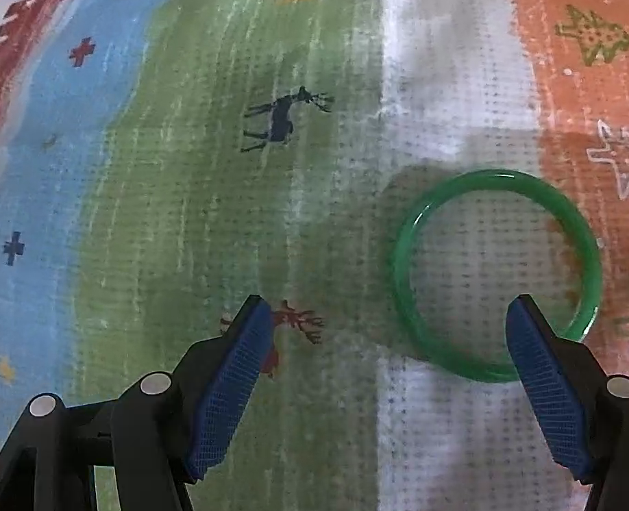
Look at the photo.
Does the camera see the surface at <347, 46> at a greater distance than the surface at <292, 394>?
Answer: Yes
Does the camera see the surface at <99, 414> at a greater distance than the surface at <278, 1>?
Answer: No
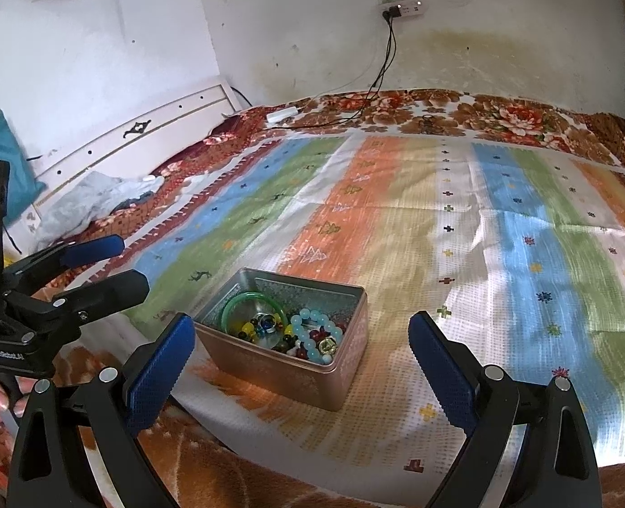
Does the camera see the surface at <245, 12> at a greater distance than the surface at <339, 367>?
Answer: Yes
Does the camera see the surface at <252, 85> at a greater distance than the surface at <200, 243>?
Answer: Yes
